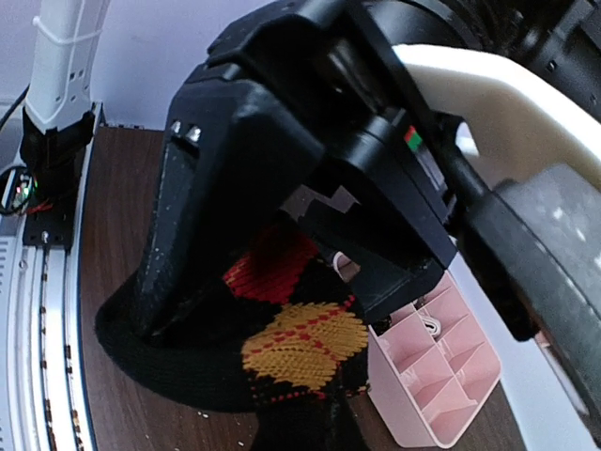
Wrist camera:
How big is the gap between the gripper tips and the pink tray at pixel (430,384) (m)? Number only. 0.433
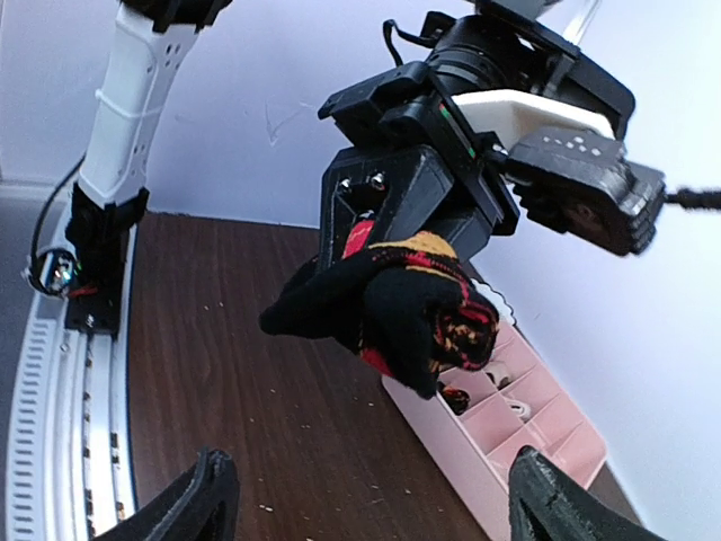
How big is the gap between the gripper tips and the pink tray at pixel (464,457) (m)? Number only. 0.349
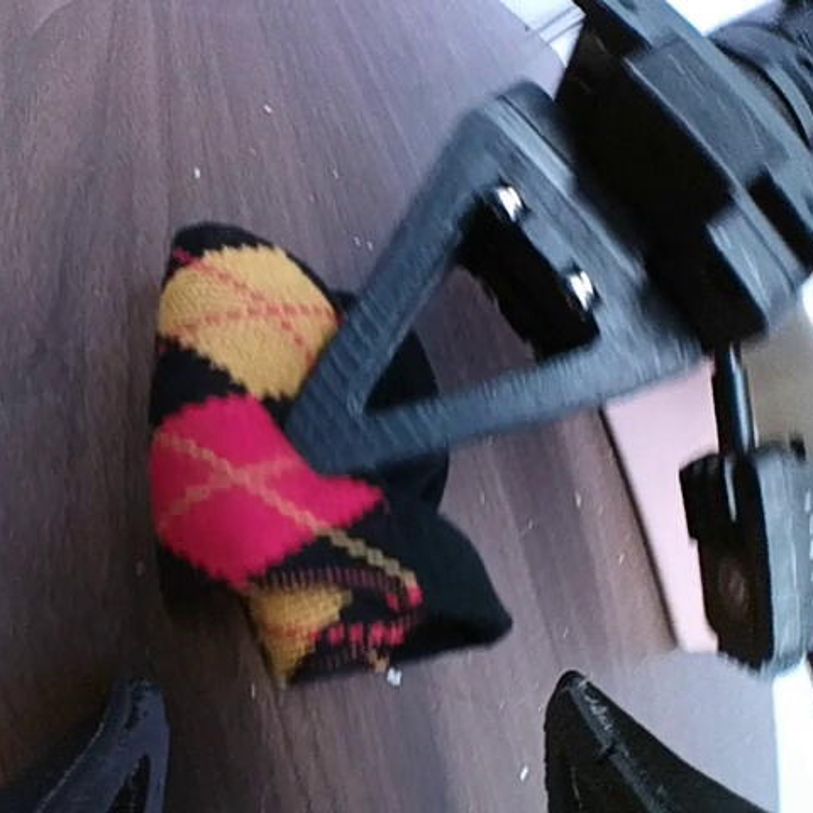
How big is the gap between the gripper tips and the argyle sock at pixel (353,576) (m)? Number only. 0.025
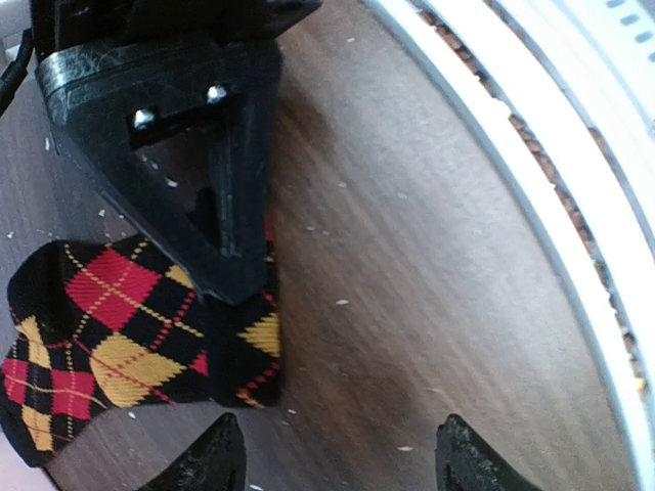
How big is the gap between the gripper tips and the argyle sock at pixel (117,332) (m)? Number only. 0.107
